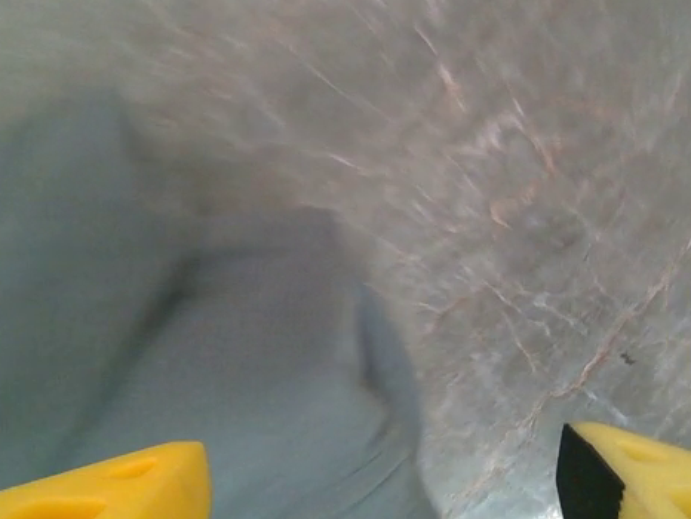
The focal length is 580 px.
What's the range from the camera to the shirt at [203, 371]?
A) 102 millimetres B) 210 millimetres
B) 210 millimetres
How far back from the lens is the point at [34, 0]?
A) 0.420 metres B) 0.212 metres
B) 0.212 metres
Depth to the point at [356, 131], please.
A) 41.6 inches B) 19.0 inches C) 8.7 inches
C) 8.7 inches
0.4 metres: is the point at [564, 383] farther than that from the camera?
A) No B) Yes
A) No
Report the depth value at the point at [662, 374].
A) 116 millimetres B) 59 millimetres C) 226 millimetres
C) 226 millimetres
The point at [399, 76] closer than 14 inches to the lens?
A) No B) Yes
B) Yes
